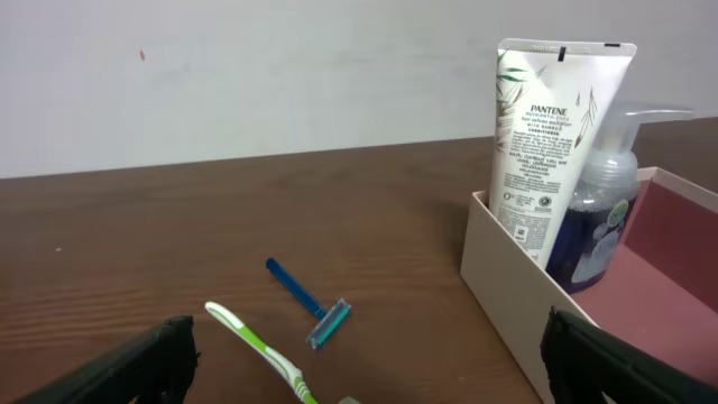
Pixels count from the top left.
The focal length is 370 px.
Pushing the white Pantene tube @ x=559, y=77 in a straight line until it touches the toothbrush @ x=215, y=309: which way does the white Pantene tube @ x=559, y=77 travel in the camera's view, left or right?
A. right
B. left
B
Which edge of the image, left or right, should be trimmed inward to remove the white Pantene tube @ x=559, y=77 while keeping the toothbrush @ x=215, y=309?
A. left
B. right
B
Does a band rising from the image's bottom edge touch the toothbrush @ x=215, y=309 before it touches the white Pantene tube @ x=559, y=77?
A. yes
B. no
A
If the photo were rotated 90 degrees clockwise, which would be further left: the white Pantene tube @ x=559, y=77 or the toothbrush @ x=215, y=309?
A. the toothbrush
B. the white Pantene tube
A
